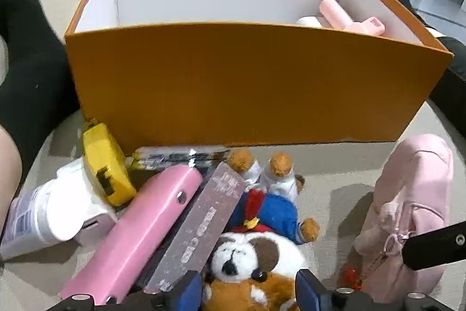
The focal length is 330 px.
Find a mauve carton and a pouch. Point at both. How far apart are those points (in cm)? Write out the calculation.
Mauve carton: at (201, 223), depth ≈ 16.4 cm
Pouch: at (411, 214), depth ≈ 16.5 cm
Difference in the image plane ≈ 11.4 cm
Depth difference = 16.5 - 16.4 = 0.1 cm
Straight-line distance = sqrt(difference in the image plane^2 + depth difference^2) = sqrt(11.4^2 + 0.1^2) = 11.4 cm
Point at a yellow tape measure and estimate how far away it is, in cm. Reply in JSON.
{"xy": [105, 166], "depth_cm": 18.7}
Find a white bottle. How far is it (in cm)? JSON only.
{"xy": [52, 214], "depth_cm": 16.8}
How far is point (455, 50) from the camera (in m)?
0.352
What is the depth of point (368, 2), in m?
0.300
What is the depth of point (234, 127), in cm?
23.7
